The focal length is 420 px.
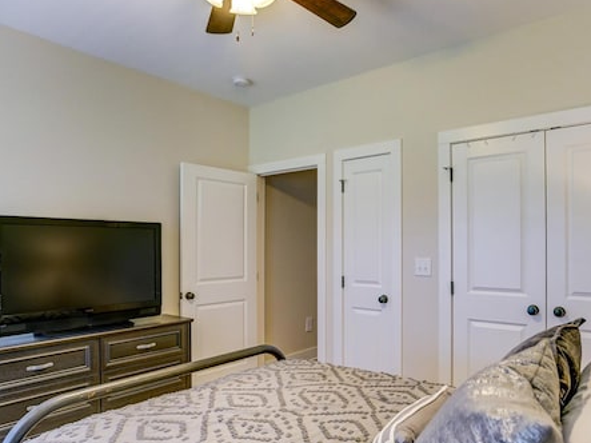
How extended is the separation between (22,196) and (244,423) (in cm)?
232

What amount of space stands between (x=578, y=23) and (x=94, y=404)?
3646mm

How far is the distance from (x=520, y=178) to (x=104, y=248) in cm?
276

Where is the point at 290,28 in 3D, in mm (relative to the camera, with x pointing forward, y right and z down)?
(2716, -21, -1196)

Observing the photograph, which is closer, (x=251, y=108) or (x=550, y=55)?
(x=550, y=55)

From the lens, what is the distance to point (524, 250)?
2.46m

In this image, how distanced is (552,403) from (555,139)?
81.8 inches

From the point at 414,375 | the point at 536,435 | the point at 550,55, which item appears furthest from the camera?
the point at 414,375

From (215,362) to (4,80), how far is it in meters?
2.31

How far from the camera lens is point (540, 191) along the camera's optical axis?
241 cm

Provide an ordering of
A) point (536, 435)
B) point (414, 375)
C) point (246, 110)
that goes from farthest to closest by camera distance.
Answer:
point (246, 110) → point (414, 375) → point (536, 435)

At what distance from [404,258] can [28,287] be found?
94.7 inches

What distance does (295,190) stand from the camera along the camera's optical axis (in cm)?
479

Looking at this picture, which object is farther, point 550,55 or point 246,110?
point 246,110

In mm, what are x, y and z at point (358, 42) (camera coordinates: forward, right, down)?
(2845, 427, -1189)

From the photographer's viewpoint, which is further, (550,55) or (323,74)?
(323,74)

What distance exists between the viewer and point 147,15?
104 inches

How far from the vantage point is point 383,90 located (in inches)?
127

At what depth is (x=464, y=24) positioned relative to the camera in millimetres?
2574

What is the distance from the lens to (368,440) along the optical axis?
4.12 ft

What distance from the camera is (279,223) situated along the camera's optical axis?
4.58 meters

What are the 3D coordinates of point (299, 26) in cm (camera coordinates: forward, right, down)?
(268, 4, -120)

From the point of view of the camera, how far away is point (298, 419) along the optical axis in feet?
4.68
